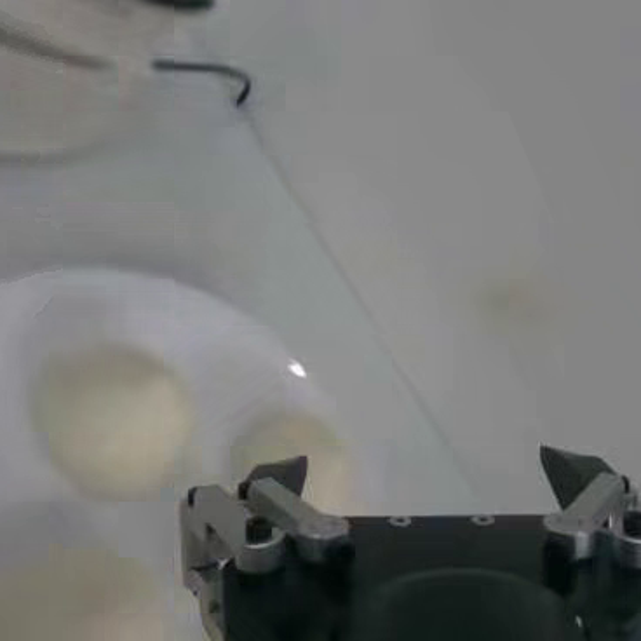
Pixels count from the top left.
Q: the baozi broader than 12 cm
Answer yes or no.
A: No
